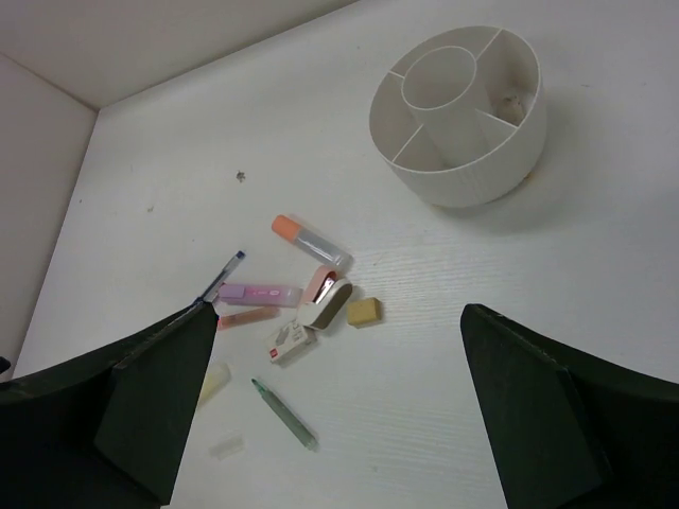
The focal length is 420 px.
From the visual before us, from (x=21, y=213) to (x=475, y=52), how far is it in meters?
0.852

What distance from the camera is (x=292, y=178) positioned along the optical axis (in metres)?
0.552

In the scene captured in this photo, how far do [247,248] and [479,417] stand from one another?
1.120ft

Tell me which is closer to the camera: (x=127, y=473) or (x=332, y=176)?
(x=127, y=473)

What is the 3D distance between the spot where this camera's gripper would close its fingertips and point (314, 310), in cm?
28.8

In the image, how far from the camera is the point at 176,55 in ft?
2.482

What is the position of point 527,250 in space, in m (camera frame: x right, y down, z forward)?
(0.171, -0.002, 0.370)

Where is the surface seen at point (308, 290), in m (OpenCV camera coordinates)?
(-0.030, 0.040, 0.450)

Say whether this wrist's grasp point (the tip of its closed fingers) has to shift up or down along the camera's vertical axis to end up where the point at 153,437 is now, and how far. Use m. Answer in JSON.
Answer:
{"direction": "down", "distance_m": 0.025}

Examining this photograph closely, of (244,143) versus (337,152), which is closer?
(337,152)

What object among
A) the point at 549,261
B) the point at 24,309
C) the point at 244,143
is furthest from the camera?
the point at 24,309

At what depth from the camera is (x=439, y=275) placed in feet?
1.326

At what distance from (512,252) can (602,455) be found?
0.331 m

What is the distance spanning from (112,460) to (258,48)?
2.386 ft

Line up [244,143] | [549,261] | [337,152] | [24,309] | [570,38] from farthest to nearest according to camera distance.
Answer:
[24,309] > [244,143] > [337,152] > [570,38] > [549,261]

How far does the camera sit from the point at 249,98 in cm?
66.1

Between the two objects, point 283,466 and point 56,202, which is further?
point 56,202

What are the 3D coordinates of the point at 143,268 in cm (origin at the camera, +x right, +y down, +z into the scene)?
(-30.1, 2.5, 65.1)

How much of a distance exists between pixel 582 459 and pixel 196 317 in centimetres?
10.8

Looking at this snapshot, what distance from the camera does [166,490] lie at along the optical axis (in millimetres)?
110

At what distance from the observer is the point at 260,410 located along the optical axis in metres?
0.455

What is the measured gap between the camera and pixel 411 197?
0.450 meters

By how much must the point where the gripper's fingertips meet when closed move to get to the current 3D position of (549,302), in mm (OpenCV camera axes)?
(178, 21, 199)

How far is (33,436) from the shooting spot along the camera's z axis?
0.064m

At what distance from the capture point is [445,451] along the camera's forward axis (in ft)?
1.149

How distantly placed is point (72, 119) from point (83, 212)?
233 mm

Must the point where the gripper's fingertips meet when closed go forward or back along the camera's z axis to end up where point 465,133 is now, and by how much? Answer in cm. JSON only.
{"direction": "forward", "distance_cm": 20.0}
